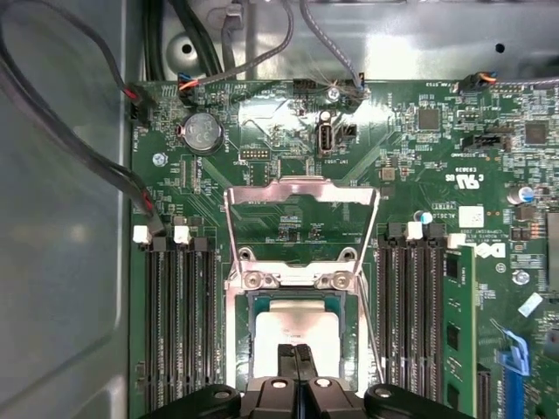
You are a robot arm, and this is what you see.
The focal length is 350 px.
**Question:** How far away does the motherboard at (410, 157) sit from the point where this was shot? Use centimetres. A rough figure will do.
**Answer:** 19 centimetres

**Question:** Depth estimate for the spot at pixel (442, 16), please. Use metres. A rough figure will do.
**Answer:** 0.20 metres

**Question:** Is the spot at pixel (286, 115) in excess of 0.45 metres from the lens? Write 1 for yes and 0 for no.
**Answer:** 0

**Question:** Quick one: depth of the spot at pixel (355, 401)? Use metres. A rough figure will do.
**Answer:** 0.10 metres

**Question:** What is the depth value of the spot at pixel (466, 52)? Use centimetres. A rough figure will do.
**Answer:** 20 centimetres

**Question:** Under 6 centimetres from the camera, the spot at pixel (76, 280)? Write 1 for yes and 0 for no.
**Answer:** 0

